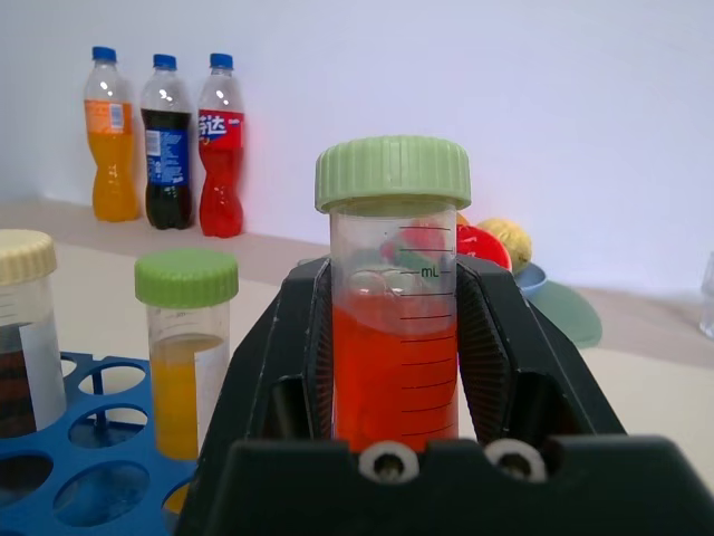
### Need depth of the spot at (425,51) from the camera.
around 56.4 cm

### Does the spot at (607,279) sit beyond the 100 cm mark from the camera?
no

### From the camera, how far is the spot at (60,501)?
around 14.7 cm

### What distance is there between the spot at (335,85) and the spot at (427,427)?
around 58.1 cm

